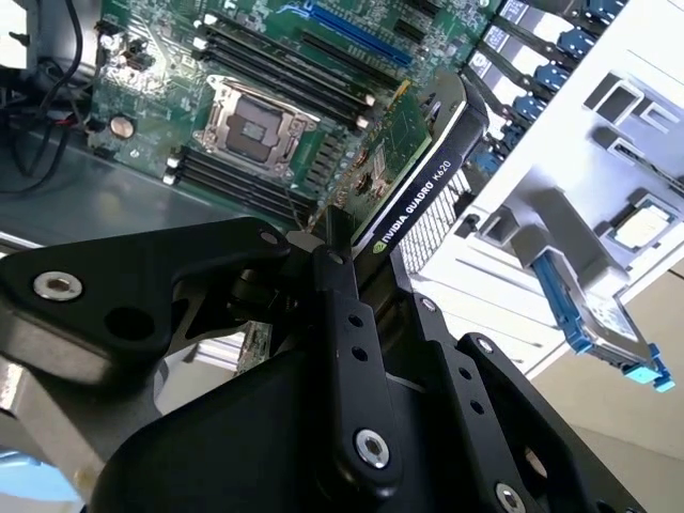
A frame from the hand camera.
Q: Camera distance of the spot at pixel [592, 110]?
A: It's roughly 35.7 centimeters from the lens.
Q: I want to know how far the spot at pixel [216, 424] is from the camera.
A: 6.3 centimeters from the camera.
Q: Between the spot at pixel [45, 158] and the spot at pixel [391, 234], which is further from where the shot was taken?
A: The spot at pixel [45, 158] is more distant.
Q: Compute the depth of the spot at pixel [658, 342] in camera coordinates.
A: 181.0 centimeters.
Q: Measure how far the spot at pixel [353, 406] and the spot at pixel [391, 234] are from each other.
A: That's roughly 7.0 centimeters.
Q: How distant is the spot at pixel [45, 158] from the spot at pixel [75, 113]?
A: Looks like 4.9 centimeters.
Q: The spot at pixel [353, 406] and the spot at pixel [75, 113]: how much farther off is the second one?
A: The spot at pixel [75, 113] is 31.6 centimeters farther back.
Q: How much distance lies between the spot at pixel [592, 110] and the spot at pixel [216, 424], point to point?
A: About 40.4 centimeters.
